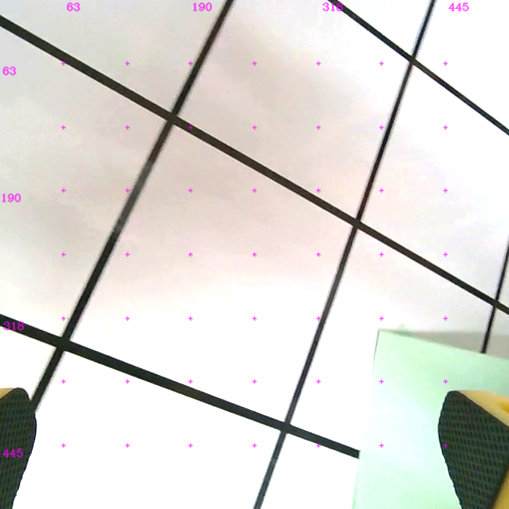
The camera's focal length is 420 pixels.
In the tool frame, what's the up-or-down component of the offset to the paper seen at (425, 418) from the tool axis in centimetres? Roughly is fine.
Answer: Approximately 9 centimetres down.
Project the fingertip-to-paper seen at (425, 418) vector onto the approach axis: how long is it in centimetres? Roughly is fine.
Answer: 8 centimetres.
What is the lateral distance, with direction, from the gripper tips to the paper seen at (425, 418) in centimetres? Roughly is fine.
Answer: Roughly 10 centimetres to the right for the paper seen at (425, 418).
